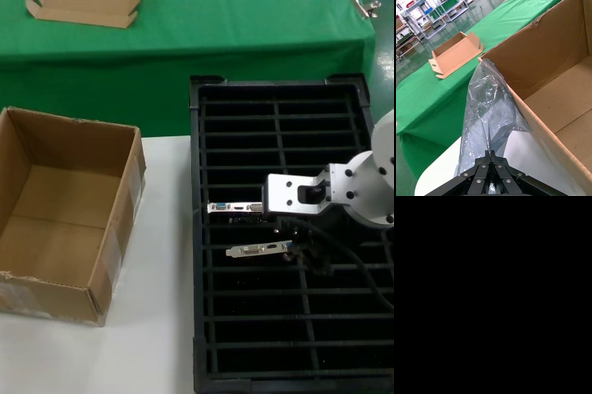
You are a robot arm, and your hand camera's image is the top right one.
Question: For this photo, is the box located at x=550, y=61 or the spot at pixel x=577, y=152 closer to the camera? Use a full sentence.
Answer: Of the box located at x=550, y=61 and the spot at pixel x=577, y=152, the lower depth value goes to the spot at pixel x=577, y=152.

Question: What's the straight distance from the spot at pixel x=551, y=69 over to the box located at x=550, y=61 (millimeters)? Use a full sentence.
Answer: In the real scene, the spot at pixel x=551, y=69 and the box located at x=550, y=61 are separated by 21 millimeters, point to point.

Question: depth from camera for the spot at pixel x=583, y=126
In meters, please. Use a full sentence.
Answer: From the lens, the spot at pixel x=583, y=126 is about 0.292 meters away.

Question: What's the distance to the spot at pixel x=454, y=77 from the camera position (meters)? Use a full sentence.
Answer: Looking through the camera, the spot at pixel x=454, y=77 is about 0.744 meters away.

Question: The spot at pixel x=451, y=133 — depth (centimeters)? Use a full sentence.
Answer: The spot at pixel x=451, y=133 lies at roughly 73.6 centimeters from the camera.

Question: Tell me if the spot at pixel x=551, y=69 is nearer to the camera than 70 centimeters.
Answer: Yes.

